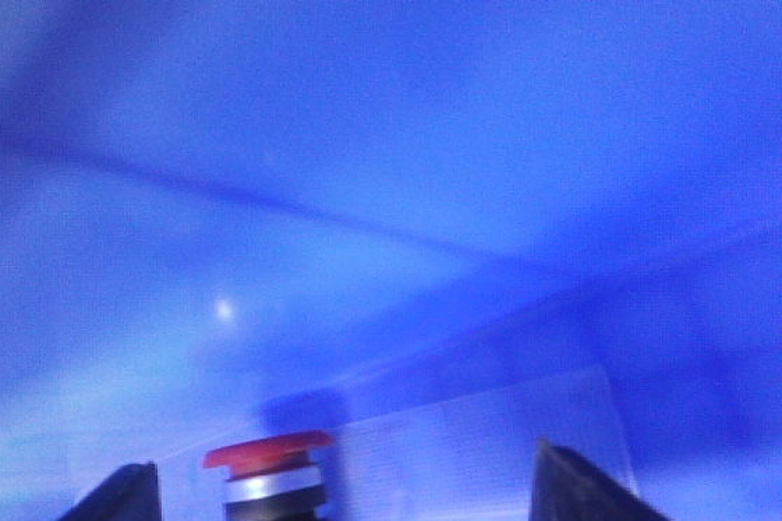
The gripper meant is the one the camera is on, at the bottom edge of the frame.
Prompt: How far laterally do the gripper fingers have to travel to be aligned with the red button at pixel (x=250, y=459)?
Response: 0.026 m to the left

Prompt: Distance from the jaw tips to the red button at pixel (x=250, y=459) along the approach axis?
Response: 0.066 m

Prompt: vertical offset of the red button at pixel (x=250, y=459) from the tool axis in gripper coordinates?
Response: 0.032 m down

